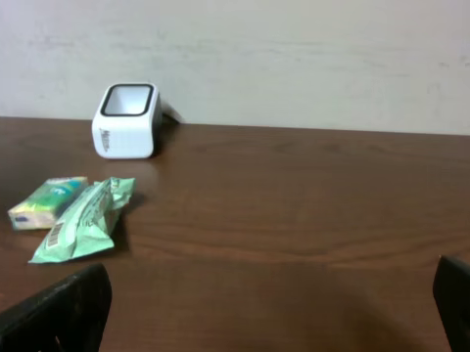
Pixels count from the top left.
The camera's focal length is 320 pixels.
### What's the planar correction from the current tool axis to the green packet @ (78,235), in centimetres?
You'd move 17.8 centimetres left and 10.4 centimetres down.

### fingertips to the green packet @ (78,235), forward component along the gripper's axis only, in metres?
Around 0.174 metres forward.

